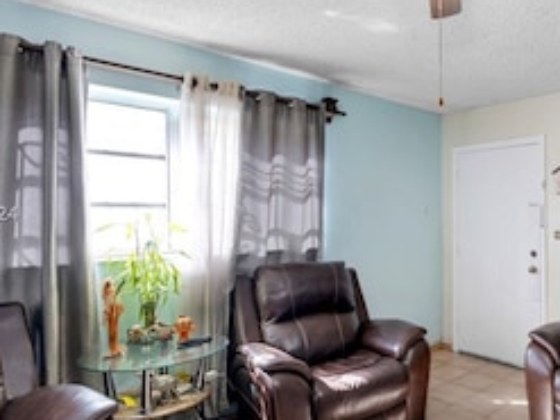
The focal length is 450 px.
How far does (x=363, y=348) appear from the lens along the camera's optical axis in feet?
9.92

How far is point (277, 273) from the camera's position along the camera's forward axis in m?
3.15

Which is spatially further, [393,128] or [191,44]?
[393,128]

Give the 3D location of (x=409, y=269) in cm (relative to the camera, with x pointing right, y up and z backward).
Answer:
(126, -55, -410)

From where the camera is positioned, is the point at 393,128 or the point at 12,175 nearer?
the point at 12,175

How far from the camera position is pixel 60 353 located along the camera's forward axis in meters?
2.88

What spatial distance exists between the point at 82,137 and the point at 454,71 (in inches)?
88.8

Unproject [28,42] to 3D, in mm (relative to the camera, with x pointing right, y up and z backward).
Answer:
(-1085, 832, -2920)

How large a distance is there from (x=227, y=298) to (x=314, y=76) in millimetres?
1736

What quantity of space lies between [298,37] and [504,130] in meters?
2.04

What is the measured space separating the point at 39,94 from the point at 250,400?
6.29ft

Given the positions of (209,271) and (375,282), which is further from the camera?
(375,282)

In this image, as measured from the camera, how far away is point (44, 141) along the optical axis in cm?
292

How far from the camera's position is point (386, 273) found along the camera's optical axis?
397cm

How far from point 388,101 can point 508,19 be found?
1.86 m

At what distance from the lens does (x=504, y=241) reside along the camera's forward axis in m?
3.67

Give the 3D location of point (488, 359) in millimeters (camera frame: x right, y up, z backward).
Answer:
(1949, -1409, -3817)

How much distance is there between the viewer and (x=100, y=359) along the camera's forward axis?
267 cm

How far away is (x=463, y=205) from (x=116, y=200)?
275 cm

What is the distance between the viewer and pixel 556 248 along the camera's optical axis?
3218 millimetres

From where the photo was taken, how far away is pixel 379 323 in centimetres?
306
